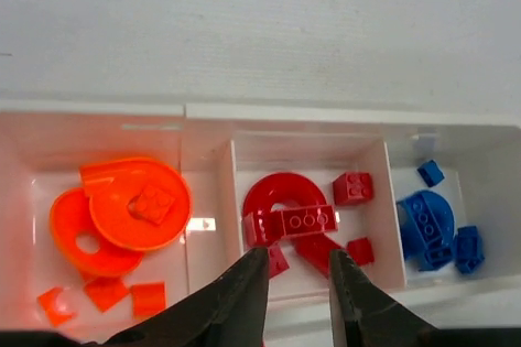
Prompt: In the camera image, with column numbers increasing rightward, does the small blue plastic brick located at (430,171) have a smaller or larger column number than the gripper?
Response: larger

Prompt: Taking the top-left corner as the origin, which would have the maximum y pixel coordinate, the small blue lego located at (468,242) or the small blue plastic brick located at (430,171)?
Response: the small blue lego

